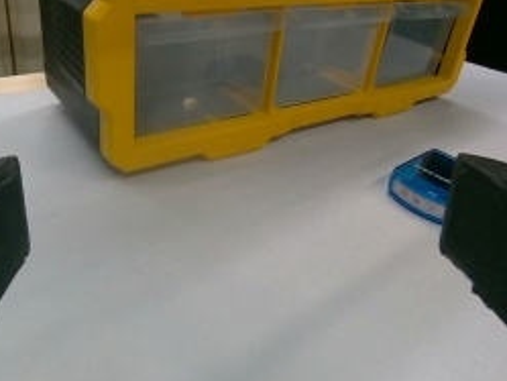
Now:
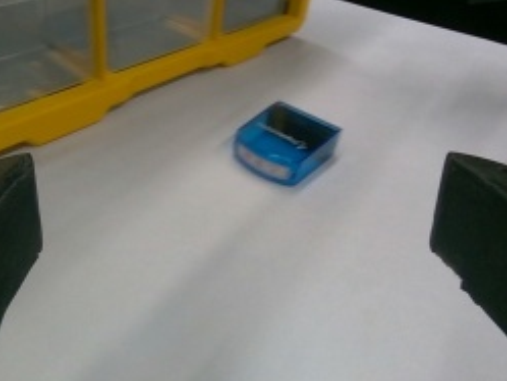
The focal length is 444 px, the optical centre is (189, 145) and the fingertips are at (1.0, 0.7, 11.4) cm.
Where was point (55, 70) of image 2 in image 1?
[228, 101]
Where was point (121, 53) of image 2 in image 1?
[284, 93]
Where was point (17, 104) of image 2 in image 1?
[199, 123]
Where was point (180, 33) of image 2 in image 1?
[333, 83]
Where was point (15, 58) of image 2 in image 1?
[196, 88]
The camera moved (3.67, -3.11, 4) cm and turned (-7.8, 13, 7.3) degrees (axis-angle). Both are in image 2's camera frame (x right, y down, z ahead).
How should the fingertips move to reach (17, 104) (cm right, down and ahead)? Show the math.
Same point in image 1: (199, 123)
Lens distortion: small
Without the rotation = (199, 123) rotated by (7.8, -13, -7.3) degrees = (89, 66)
Parallax in x = 89 − 17 = 72 px
Pixels from centre = 89 − 189 = -100 px
Depth = (focal length × move right − pixels from centre × move ahead) ÷ parallax = (444 × 3.67 − (-100) × 4) ÷ 72 = (1629.48 − (-400)) ÷ 72 = 2029.48 ÷ 72 = 28.2 cm
Right of the camera = (x − centre x) × depth ÷ focal length = (17 − 189) × 28.2 ÷ 444 = -10.9 cm
Down from the camera = (y − centre y) × depth ÷ focal length = (104 − 145) × 28.2 ÷ 444 = -2.6 cm
Offset = (right, down, depth) − fingertips = (-10.9, -2.6, 28.2) − (1.0, 0.7, 11.4) = (-11.9, -3.3, 16.8) cm
If I closed now, would that point be between the fingertips? no
